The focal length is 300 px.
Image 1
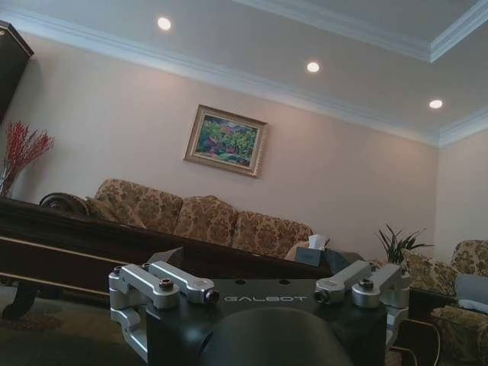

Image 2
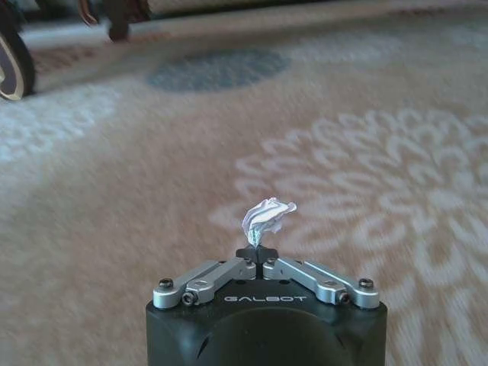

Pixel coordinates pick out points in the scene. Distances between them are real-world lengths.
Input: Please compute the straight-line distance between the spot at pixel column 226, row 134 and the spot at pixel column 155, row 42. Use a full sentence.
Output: From the spot at pixel column 226, row 134 to the spot at pixel column 155, row 42 it is 90 cm.
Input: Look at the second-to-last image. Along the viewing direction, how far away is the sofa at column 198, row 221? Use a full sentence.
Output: The distance from the camera to the sofa at column 198, row 221 is 270 cm.
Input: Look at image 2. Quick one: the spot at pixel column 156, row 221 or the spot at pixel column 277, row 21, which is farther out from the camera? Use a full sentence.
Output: From the camera's viewpoint, the farther of the spot at pixel column 277, row 21 and the spot at pixel column 156, row 221 is the spot at pixel column 277, row 21.
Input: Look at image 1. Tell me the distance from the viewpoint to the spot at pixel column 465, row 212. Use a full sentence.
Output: The distance from the camera to the spot at pixel column 465, row 212 is 309 cm.
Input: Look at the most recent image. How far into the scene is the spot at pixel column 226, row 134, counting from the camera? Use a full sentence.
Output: The spot at pixel column 226, row 134 is at a depth of 45 cm.
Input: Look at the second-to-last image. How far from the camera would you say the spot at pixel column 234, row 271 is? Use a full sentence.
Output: In camera coordinates, the spot at pixel column 234, row 271 has a depth of 89 cm.
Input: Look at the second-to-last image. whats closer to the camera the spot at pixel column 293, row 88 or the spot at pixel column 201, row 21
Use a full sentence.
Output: From the camera's viewpoint, the closer of the spot at pixel column 293, row 88 and the spot at pixel column 201, row 21 is the spot at pixel column 201, row 21.
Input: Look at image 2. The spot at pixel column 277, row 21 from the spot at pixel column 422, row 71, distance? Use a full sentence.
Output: A straight line from the spot at pixel column 277, row 21 to the spot at pixel column 422, row 71 would be 85 cm long.
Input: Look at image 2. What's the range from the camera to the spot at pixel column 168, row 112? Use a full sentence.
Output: In camera coordinates, the spot at pixel column 168, row 112 has a depth of 55 cm.
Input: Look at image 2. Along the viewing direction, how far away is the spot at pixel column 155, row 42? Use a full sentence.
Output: The distance between the lens and the spot at pixel column 155, row 42 is 115 cm.
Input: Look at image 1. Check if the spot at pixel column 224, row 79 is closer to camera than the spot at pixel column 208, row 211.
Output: No.
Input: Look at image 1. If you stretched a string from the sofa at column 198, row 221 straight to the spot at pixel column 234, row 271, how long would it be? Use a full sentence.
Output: Going straight from the sofa at column 198, row 221 to the spot at pixel column 234, row 271 covers 185 cm.
